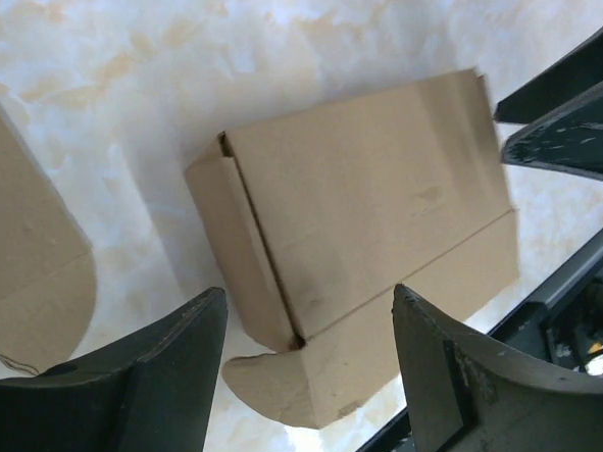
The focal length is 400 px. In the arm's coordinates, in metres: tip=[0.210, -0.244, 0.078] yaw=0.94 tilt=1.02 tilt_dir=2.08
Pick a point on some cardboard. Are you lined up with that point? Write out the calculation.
Cardboard: pixel (333, 203)
Going straight down, the gripper lands at: (287, 293)
Offset right in the picture ≈ 0.024 m
Offset up in the picture ≈ 0.038 m
Picture right, in the arm's axes = (cos(yaw), sin(yaw)) = (cos(0.94), sin(0.94)) = (0.590, 0.808)
Picture up, in the arm's axes = (-sin(yaw), cos(yaw)) = (-0.808, 0.590)
Move = offset right * picture right + offset up * picture up = 0.024 * (0.590, 0.808) + 0.038 * (-0.808, 0.590) = (-0.017, 0.042) m
New position = tip + move = (0.210, -0.244) + (-0.017, 0.042) = (0.193, -0.202) m
Distance to move = sqrt((-0.017)^2 + 0.042^2) = 0.045 m
Lined up (within 0.02 m)? 0.045 >= 0.02, so no
